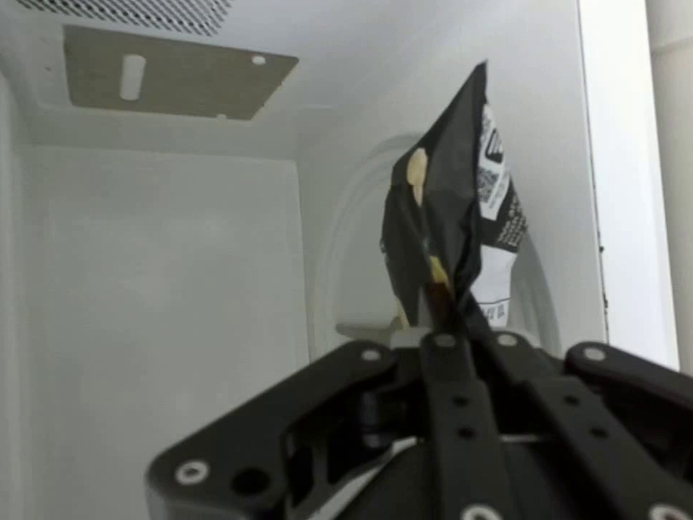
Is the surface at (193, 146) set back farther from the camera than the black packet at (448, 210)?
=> Yes
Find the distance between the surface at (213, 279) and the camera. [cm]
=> Around 50.1 cm.
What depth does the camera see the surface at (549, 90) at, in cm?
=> Close to 24.0 cm.
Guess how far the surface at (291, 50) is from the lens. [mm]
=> It's roughly 300 mm from the lens.
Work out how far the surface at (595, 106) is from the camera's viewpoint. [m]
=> The depth is 0.224 m.
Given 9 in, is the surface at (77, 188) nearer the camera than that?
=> No
